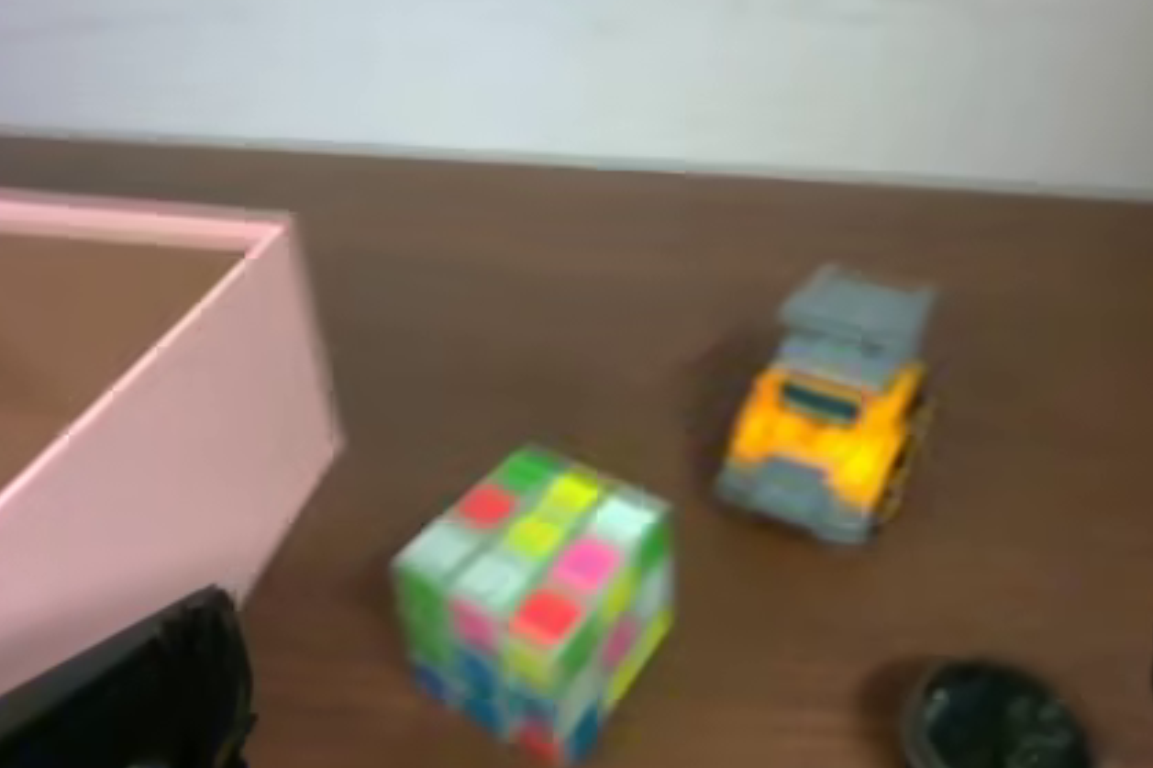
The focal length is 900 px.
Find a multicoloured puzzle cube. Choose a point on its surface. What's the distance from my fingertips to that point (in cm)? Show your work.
Where the fingertips would meet: at (675, 638), depth ≈ 9.5 cm
Multicoloured puzzle cube: at (535, 576), depth ≈ 24.3 cm
Ahead = object depth - fingertip depth = 24.3 - 9.5 = 14.8 cm
Right of the fingertips ≈ -3.8 cm
Down from the fingertips ≈ 3.7 cm
Straight-line distance = √(ahead² + right² + down²) = √(14.8² + (-3.8)² + 3.7²) = 15.7 cm
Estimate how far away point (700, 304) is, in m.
0.476
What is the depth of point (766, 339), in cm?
44.7
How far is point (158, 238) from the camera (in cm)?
31.5
